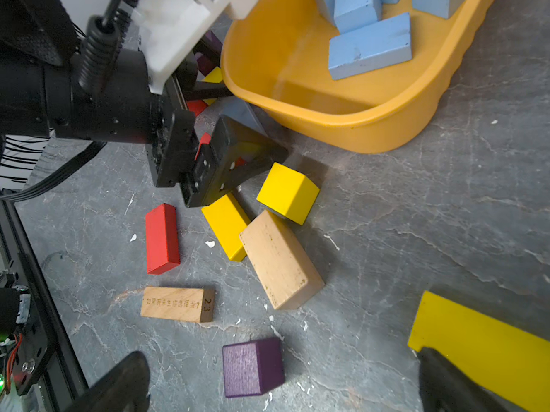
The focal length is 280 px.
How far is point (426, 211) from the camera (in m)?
0.18
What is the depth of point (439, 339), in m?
0.14
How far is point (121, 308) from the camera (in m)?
0.29
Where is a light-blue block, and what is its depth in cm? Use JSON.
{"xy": [375, 46], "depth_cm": 20.7}
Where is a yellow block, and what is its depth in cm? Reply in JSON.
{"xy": [518, 365], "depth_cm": 12.7}
